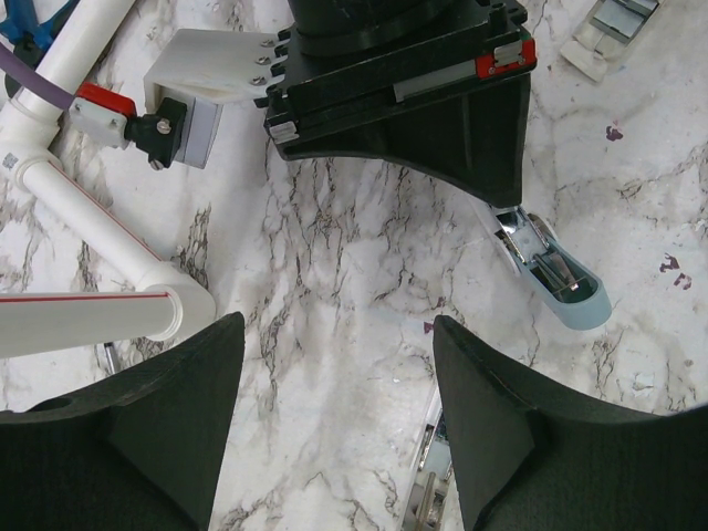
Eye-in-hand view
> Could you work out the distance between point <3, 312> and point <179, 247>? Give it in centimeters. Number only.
15
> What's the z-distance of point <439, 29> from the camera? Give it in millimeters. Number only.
140
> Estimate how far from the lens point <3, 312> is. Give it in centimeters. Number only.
16
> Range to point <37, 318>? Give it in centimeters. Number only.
17
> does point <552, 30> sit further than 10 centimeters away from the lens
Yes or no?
Yes.
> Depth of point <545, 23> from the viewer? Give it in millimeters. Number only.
254
